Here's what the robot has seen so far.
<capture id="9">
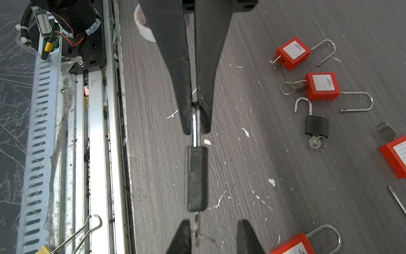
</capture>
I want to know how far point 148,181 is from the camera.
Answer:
Approximately 323 millimeters.
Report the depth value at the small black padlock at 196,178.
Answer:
Approximately 107 millimeters.
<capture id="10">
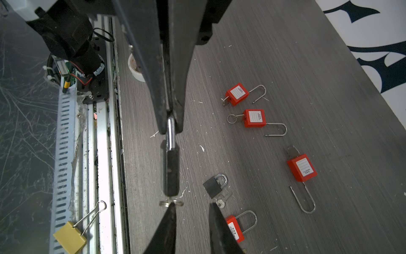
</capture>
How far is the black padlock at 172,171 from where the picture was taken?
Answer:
Approximately 87 millimeters.
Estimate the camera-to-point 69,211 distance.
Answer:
Approximately 277 millimeters.
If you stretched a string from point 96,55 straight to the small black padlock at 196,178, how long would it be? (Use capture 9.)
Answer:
Approximately 361 millimeters.
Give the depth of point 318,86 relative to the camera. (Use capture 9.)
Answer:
Approximately 333 millimeters.
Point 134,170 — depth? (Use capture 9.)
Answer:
Approximately 328 millimeters.
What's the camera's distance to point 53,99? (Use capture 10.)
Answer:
Approximately 354 millimeters.
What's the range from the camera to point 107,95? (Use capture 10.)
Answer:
Approximately 358 millimeters.
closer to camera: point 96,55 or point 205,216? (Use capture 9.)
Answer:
Point 205,216.
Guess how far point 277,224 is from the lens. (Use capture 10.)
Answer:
Approximately 289 millimeters.
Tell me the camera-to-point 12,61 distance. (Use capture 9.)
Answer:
Approximately 397 millimeters.
